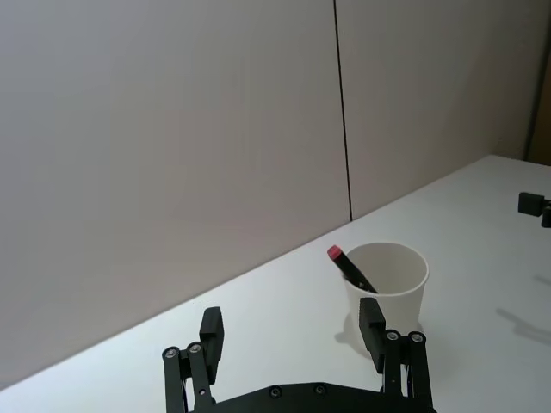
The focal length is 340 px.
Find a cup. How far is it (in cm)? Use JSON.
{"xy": [397, 270], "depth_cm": 37.3}
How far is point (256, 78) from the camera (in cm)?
45.4
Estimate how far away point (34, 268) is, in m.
0.39
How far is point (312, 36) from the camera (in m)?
0.47
